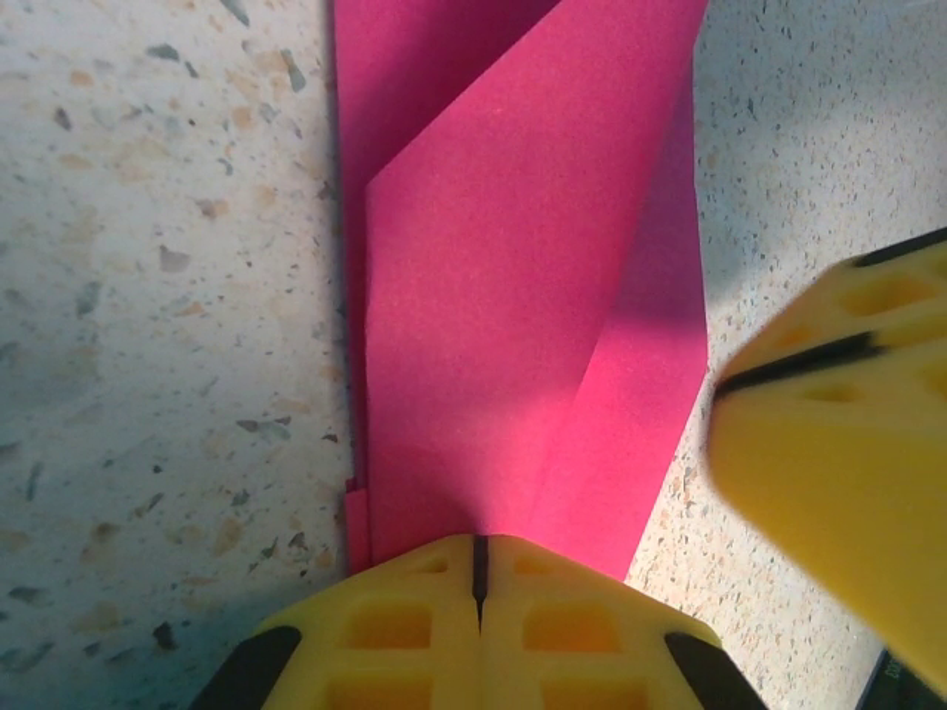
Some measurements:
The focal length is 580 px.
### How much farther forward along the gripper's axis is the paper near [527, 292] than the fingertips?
1.2 centimetres.

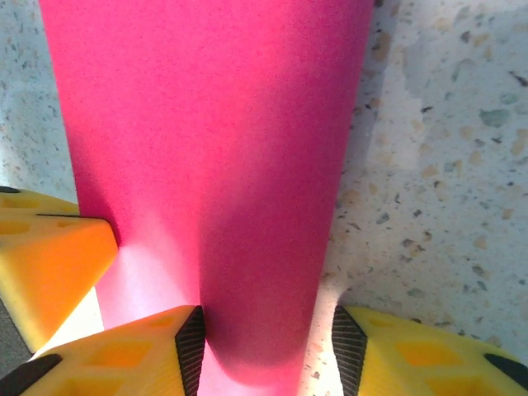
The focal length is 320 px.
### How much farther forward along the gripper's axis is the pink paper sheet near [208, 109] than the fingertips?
0.8 centimetres.

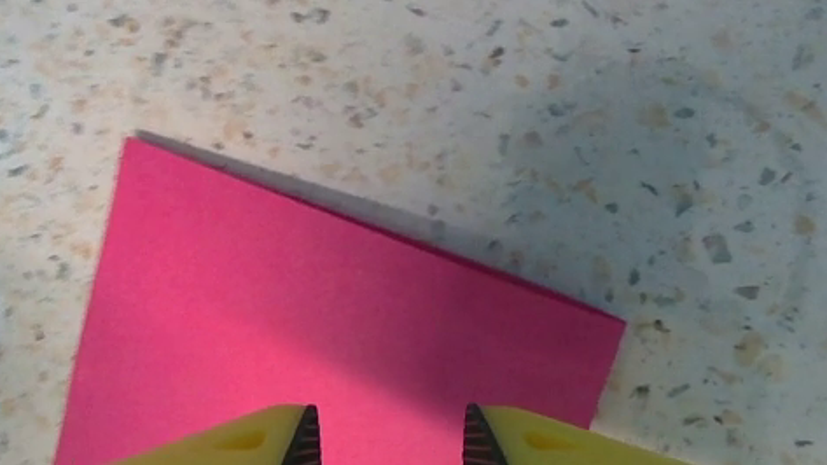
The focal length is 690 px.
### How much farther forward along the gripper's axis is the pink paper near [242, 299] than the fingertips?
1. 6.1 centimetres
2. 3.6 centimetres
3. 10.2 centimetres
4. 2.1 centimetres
2

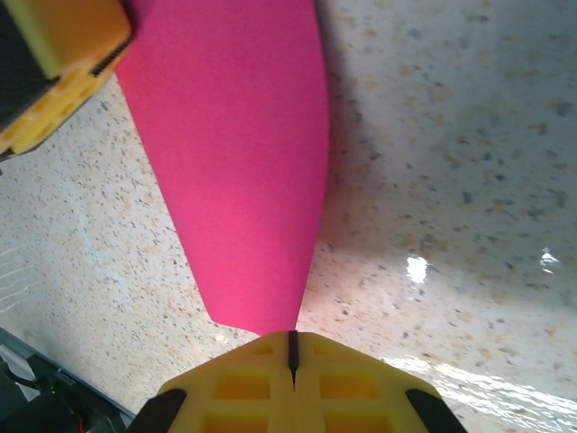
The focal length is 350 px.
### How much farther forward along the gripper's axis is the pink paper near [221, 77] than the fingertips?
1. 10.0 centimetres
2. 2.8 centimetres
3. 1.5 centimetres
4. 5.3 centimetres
4

